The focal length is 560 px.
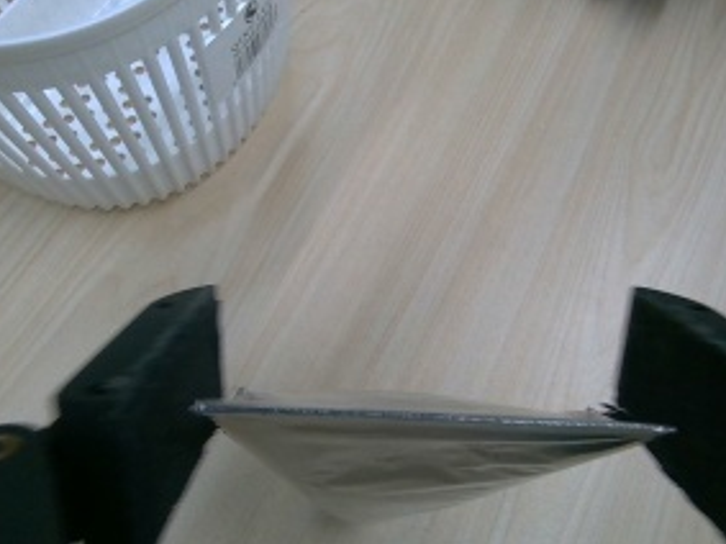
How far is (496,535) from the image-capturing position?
0.198m

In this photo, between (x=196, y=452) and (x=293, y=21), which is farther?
(x=293, y=21)

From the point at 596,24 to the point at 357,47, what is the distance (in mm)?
126

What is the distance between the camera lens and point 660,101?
0.272 m

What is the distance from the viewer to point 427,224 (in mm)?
240

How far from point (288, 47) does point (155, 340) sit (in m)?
0.203

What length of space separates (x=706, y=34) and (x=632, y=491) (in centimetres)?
23.7

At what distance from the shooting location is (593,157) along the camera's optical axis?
0.258 m

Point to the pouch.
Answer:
(429, 442)

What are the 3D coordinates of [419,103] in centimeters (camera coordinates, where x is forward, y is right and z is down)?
(26.2, 2.7, -7.9)

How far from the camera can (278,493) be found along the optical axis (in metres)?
0.198

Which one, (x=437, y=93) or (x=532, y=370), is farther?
(x=437, y=93)

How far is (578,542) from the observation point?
0.199 meters

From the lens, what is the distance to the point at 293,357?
216 millimetres

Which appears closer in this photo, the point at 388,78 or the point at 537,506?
the point at 537,506

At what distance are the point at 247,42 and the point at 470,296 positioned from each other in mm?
128

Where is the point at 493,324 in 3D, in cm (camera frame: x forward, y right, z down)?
(22.6, 5.3, 2.2)

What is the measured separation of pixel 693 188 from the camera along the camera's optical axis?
0.255 m
